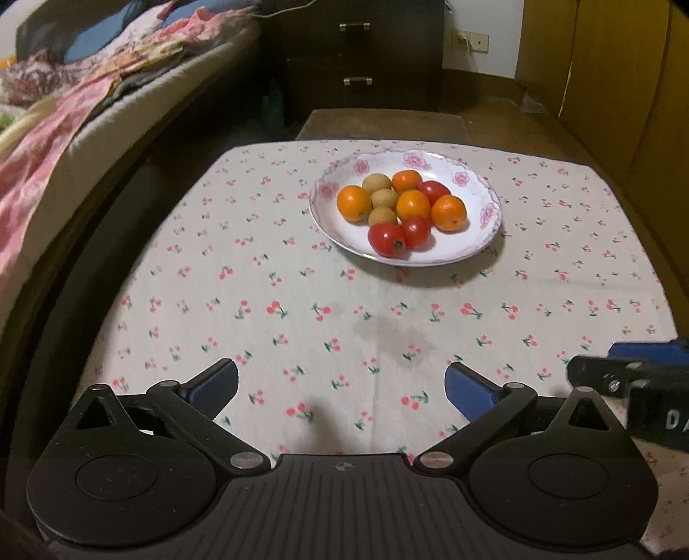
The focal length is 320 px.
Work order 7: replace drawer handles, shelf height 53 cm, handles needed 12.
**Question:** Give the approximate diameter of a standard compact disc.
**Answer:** About 12 centimetres

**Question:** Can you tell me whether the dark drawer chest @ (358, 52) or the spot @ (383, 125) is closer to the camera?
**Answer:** spot @ (383, 125)

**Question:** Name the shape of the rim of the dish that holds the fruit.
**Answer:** Round

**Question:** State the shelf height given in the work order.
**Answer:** The shelf height is 53 cm.

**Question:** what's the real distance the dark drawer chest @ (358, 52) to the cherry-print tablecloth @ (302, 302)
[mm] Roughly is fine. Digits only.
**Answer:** 959

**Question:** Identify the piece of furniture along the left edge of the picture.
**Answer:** A bed

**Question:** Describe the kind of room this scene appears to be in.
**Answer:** A bedroom

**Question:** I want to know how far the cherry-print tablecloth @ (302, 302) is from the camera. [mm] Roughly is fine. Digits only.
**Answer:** 272

